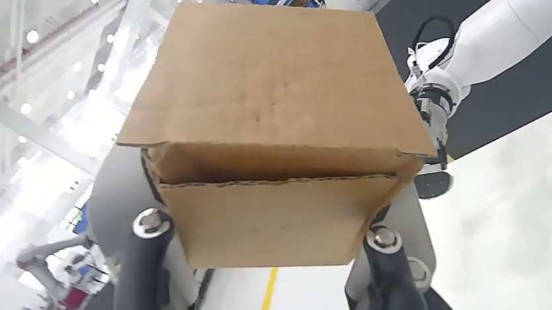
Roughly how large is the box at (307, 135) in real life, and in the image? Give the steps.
Actual size ~ 8.2 cm
Endpoints: (119, 135), (427, 135)
Size in pixels = 427 - 119 = 308 px
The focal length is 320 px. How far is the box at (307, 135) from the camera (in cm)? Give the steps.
Depth = focal length * actual size / size in pixels = 320 * 8.2 / 308 = 8.5 cm
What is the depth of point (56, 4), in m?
6.57
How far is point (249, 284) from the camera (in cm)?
262.0
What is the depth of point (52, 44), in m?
6.52
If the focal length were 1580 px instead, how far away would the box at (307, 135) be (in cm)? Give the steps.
Depth = focal length * actual size / size in pixels = 1580 * 8.2 / 308 = 42.1 cm
